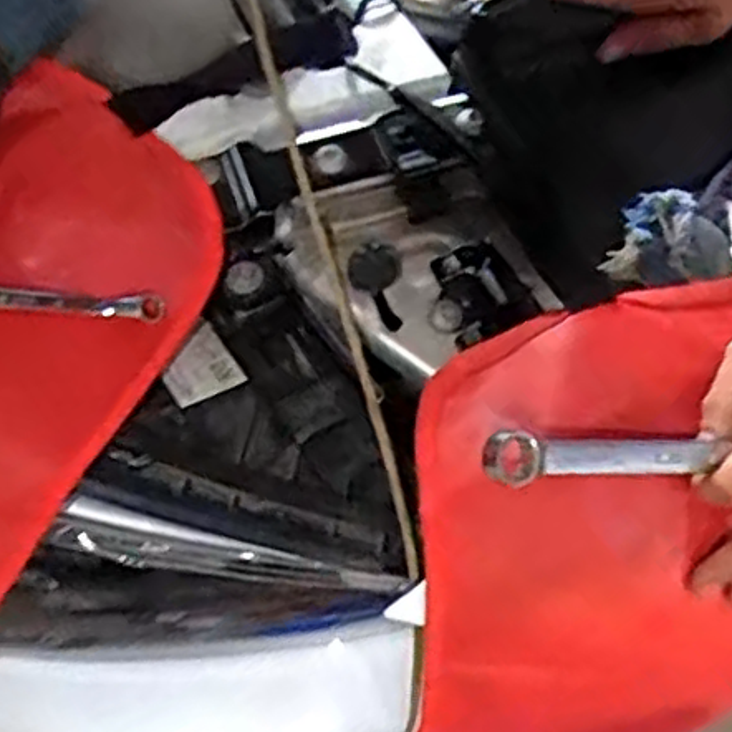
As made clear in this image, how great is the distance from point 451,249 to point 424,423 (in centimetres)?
11.7

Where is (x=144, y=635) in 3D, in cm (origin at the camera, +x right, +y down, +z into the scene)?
(-13.9, 16.9, 55.6)

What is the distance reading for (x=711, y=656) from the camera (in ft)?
1.74

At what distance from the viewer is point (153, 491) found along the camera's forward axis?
1.498 ft

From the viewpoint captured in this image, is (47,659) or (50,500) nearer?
(50,500)

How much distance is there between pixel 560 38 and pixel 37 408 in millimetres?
357

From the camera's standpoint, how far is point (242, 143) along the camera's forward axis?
53.5 cm

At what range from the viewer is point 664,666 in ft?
1.73

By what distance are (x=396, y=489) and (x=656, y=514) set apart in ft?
0.43

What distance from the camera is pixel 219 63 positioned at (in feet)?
1.76

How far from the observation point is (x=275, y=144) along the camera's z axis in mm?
535

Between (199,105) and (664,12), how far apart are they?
26.8 cm

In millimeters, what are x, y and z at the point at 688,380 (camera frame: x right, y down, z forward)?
(161, 9, 494)

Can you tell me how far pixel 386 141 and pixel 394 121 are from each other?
0.045ft

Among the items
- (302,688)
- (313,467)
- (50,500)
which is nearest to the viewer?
(50,500)

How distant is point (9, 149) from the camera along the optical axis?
18.71 inches

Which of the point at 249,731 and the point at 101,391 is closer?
the point at 101,391

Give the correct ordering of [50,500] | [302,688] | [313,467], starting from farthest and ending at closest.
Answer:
[302,688] > [313,467] > [50,500]

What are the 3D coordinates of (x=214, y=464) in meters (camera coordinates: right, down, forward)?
(-0.083, 0.054, 0.493)

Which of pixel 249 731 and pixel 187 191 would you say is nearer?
pixel 187 191

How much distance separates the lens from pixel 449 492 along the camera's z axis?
0.48 metres

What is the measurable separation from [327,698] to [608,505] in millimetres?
250

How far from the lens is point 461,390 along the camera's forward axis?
0.51 meters
